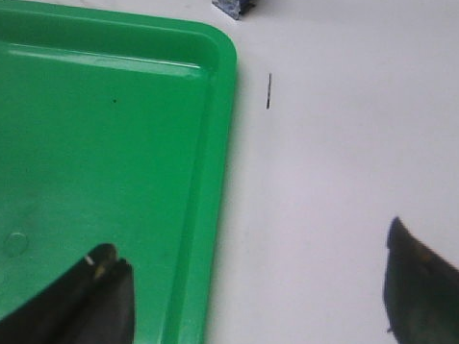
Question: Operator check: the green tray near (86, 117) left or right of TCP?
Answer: Should be left.

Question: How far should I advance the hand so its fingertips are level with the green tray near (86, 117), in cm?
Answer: Approximately 25.6 centimeters.

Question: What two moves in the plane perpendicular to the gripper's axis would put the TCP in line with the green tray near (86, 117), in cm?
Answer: Move 13.0 centimeters to the left and 3.9 centimeters down.

